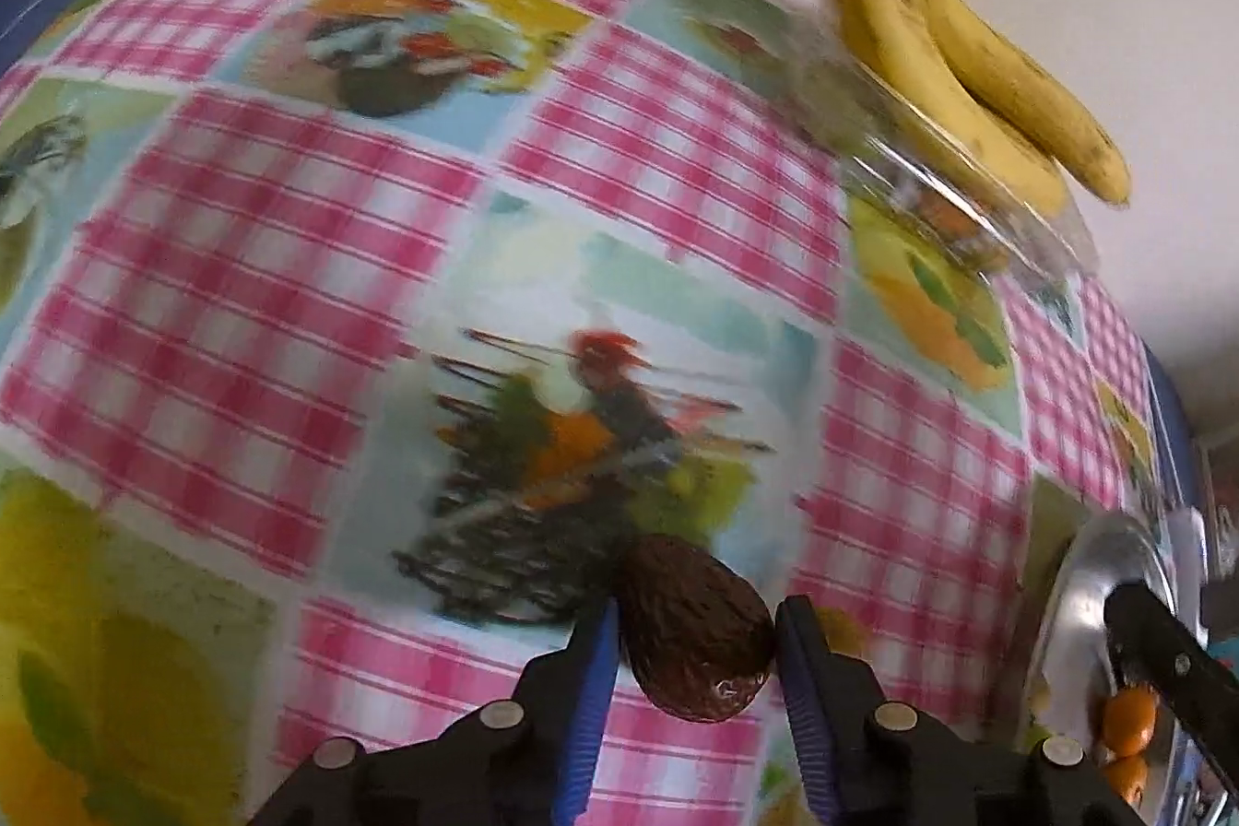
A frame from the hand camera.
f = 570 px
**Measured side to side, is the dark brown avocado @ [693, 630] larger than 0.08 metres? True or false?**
false

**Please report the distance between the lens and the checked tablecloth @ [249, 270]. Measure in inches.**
4.3 inches

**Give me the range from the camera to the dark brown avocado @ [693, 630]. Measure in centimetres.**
11.5 centimetres

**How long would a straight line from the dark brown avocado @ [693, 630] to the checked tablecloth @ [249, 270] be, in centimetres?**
14.6 centimetres

